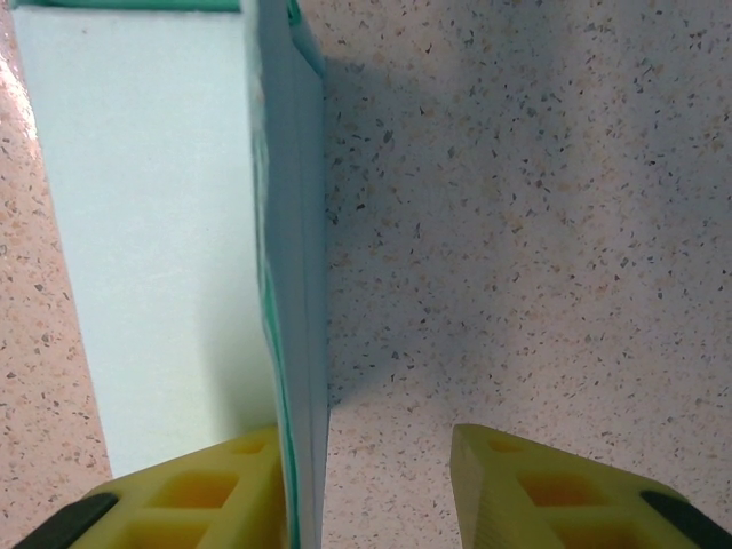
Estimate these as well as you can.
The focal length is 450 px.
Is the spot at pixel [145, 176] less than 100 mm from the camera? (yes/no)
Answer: yes
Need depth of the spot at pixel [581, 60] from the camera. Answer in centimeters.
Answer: about 17.2 cm
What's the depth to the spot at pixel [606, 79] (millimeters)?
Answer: about 175 mm
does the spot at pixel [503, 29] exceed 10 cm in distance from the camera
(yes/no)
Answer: yes
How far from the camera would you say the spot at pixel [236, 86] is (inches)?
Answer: about 2.7 in
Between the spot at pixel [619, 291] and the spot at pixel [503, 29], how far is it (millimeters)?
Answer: about 128 mm
